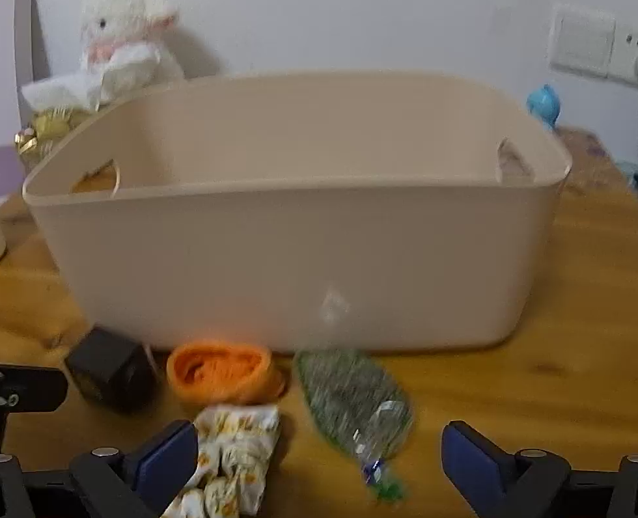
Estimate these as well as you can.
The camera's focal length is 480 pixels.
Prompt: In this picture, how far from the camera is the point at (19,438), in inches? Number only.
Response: 9.2

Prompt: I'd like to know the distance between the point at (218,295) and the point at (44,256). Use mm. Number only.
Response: 252

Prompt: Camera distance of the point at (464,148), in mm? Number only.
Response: 374

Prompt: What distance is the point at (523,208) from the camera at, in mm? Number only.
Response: 206

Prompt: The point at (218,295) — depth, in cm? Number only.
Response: 24.2

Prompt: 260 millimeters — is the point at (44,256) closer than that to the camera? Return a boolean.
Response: false

